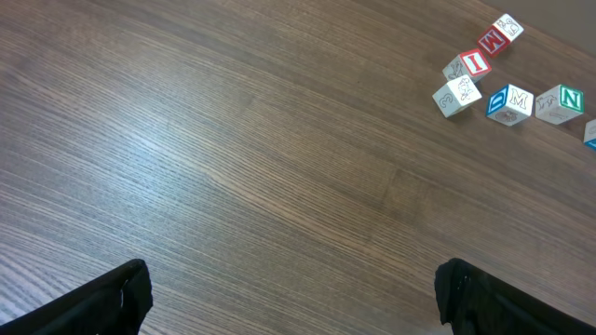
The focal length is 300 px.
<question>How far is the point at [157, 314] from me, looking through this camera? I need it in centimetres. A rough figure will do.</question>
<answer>24 centimetres</answer>
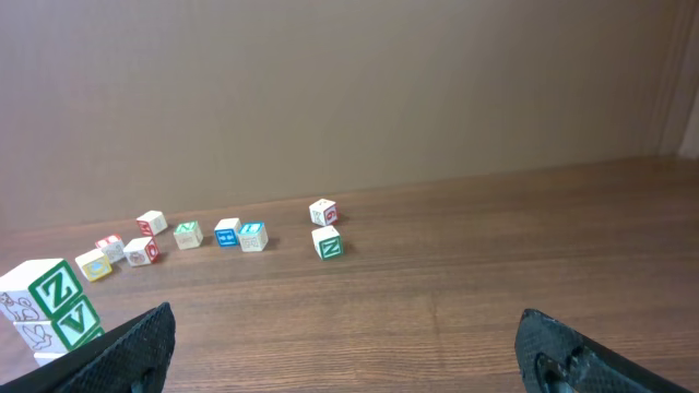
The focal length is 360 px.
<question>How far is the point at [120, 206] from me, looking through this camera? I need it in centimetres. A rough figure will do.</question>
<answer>66 centimetres</answer>
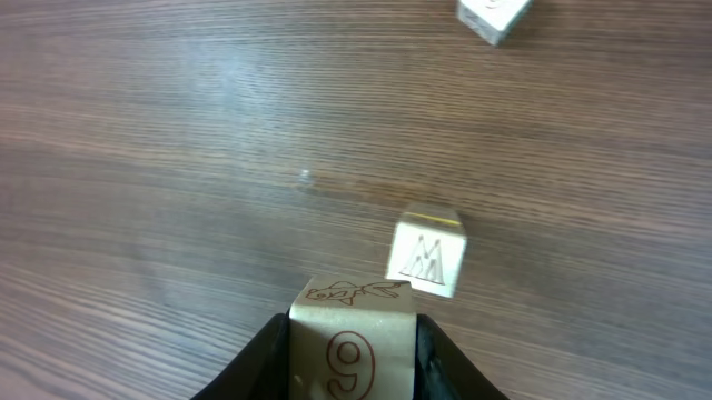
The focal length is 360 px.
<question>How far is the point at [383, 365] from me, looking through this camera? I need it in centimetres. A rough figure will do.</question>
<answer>9 centimetres</answer>
